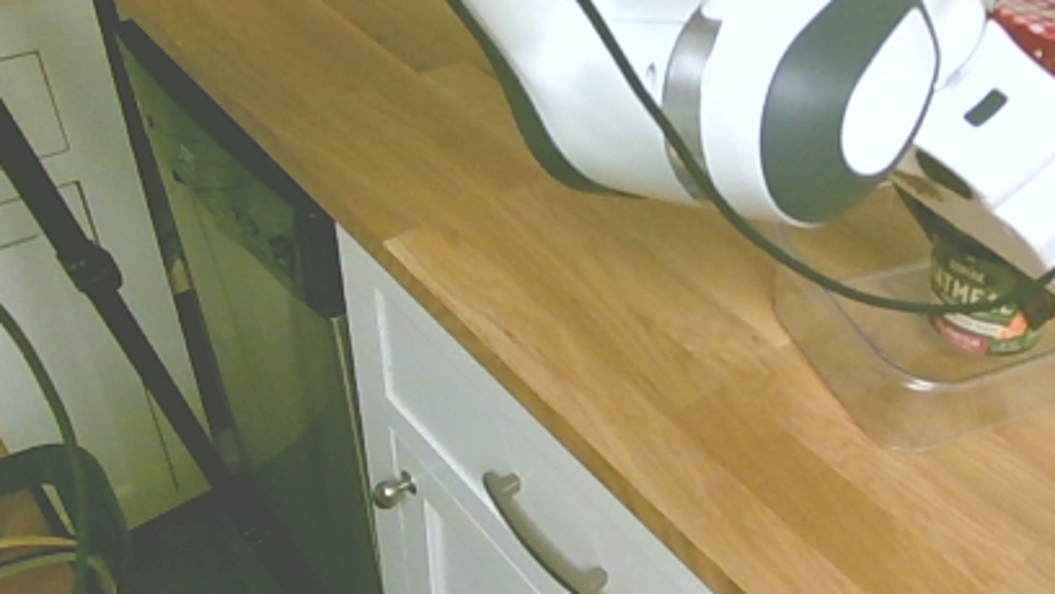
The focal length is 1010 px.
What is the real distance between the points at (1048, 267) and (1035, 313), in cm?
11.9
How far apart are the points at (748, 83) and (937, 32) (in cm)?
8.9
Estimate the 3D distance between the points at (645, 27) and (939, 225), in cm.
29.2
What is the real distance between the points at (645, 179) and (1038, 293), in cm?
26.4
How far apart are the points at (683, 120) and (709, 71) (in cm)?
2.2
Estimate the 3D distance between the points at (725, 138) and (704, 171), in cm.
2.2
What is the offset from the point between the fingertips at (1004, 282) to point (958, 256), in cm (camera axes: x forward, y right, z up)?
2.0, -2.3, 1.6
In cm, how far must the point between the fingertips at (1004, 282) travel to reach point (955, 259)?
3.5
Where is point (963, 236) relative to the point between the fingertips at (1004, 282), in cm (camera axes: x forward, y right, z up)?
1.2, -2.2, 2.9
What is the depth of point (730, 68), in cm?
37.1
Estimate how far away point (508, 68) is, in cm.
43.4
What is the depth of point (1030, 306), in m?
0.580
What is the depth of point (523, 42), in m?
0.419
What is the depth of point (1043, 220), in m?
0.455
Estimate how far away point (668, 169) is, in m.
0.407
